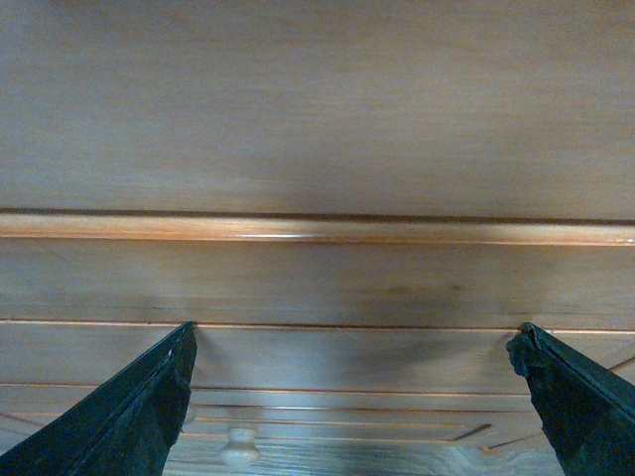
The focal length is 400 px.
Query: Work out where to send the fingers, relative to themselves, to reach the pale knob at pixel <239, 445>. Reply in plain English.
Result: You'd move 2.1 in left, 5.7 in down and 2.4 in forward.
